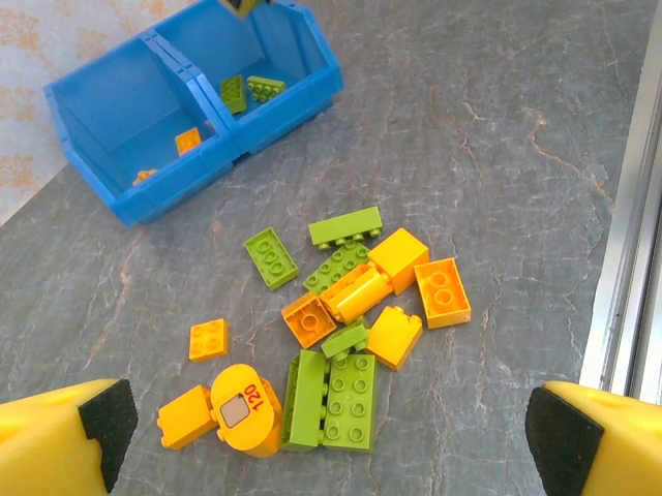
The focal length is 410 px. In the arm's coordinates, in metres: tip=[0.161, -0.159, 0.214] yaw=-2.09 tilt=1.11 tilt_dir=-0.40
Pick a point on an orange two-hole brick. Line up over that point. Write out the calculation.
Orange two-hole brick: at (447, 305)
Going straight down, the gripper lands: below the picture
Error right in the picture ≈ 0.044 m
Error up in the picture ≈ 0.119 m
Picture right, in the arm's axes = (cos(yaw), sin(yaw)) = (cos(-2.09), sin(-2.09)) = (-0.496, -0.868)
Picture up, in the arm's axes = (-sin(yaw), cos(yaw)) = (0.868, -0.496)
Move = error right · picture right + error up · picture up = 0.044 · (-0.496, -0.868) + 0.119 · (0.868, -0.496) = (0.081, -0.097) m
Target = tip + move = (0.161, -0.159) + (0.081, -0.097) = (0.242, -0.256) m
Distance to move = √(0.081² + (-0.097)²) = 0.126 m
Lined up before the move (within 0.02 m)? 0.126 ≥ 0.02, so no
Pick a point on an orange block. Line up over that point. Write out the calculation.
Orange block: at (210, 335)
Going straight down, the gripper lands: below the picture
Error right in the picture ≈ -0.157 m
Error up in the picture ≈ 0.124 m
Picture right, in the arm's axes = (cos(yaw), sin(yaw)) = (cos(-2.09), sin(-2.09)) = (-0.496, -0.868)
Picture up, in the arm's axes = (-sin(yaw), cos(yaw)) = (0.868, -0.496)
Move = error right · picture right + error up · picture up = -0.157 · (-0.496, -0.868) + 0.124 · (0.868, -0.496) = (0.186, 0.075) m
Target = tip + move = (0.161, -0.159) + (0.186, 0.075) = (0.347, -0.084) m
Distance to move = √(0.186² + 0.075²) = 0.201 m
Lined up before the move (within 0.02 m)? 0.201 ≥ 0.02, so no
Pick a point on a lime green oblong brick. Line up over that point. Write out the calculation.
Lime green oblong brick: at (276, 268)
Going straight down, the gripper lands: below the picture
Error right in the picture ≈ -0.101 m
Error up in the picture ≈ 0.187 m
Picture right, in the arm's axes = (cos(yaw), sin(yaw)) = (cos(-2.09), sin(-2.09)) = (-0.496, -0.868)
Picture up, in the arm's axes = (-sin(yaw), cos(yaw)) = (0.868, -0.496)
Move = error right · picture right + error up · picture up = -0.101 · (-0.496, -0.868) + 0.187 · (0.868, -0.496) = (0.212, -0.005) m
Target = tip + move = (0.161, -0.159) + (0.212, -0.005) = (0.373, -0.164) m
Distance to move = √(0.212² + (-0.005)²) = 0.212 m
Lined up before the move (within 0.02 m)? 0.212 ≥ 0.02, so no
